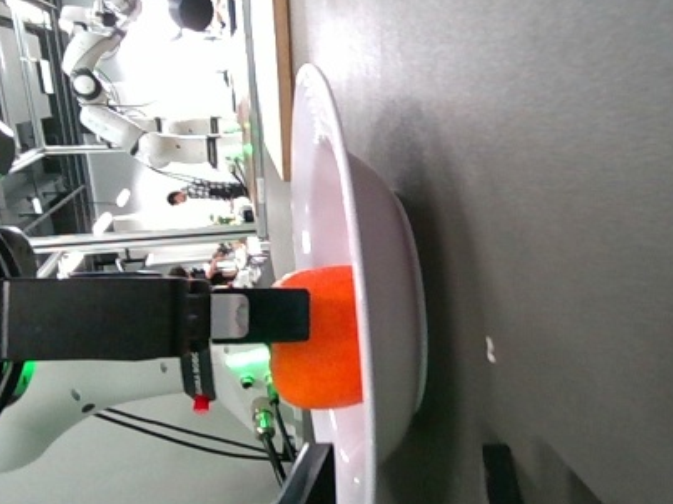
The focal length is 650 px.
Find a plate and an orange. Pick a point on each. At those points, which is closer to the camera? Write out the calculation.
Plate: pixel (381, 244), depth ~ 22.6 cm
Orange: pixel (314, 344), depth ~ 25.6 cm
Comparison: 22.6 < 25.6
Answer: plate
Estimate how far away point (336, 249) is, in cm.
34.7
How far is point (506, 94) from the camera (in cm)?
16.9
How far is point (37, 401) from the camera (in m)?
0.708
